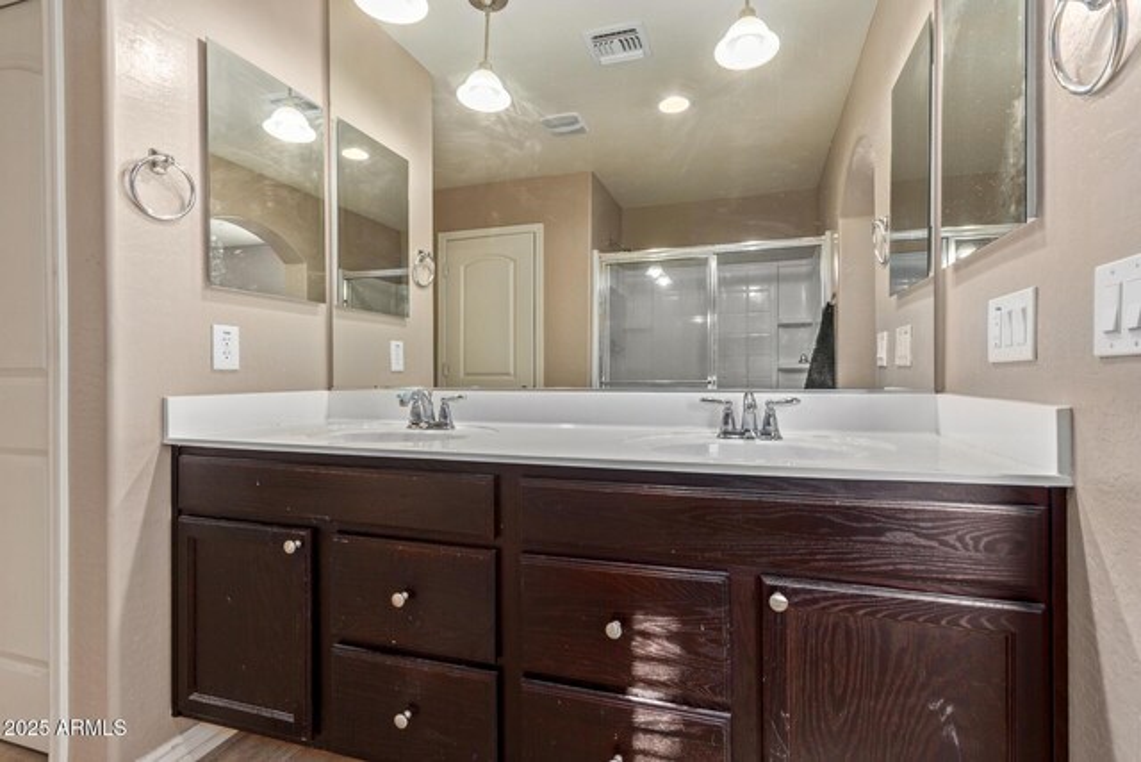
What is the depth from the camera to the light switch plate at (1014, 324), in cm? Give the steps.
Edges: (1012, 292), (1012, 363)
Physical span parallel to the image plane ≈ 11.9 cm
Apparent span = 363 - 292 = 71 px
Focal length ≈ 570 px
Distance = focal length · physical span / apparent span = 570 · 11.9 / 71 = 95.5 cm
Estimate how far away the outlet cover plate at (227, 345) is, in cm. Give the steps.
Edges: (225, 324), (225, 371)
Physical span parallel to the image plane ≈ 12.7 cm
Apparent span = 371 - 324 = 47 px
Distance = focal length · physical span / apparent span = 570 · 12.7 / 47 = 154.0 cm
